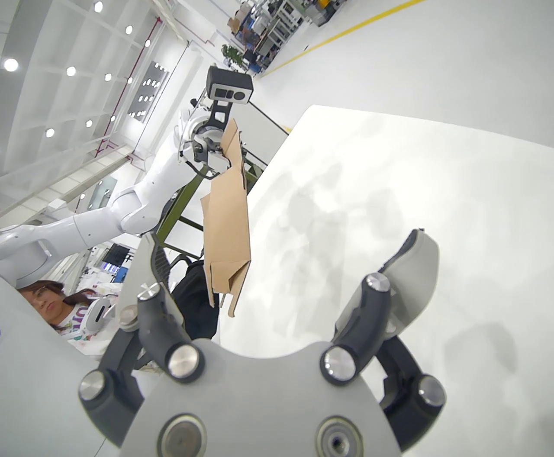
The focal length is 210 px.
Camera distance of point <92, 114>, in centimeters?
484.6 cm.

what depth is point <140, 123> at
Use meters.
5.512 m.

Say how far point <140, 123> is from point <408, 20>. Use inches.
249.3 in.

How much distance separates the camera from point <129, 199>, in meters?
0.528 m.

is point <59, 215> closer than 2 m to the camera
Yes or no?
No.

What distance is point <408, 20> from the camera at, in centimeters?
147.6 cm.

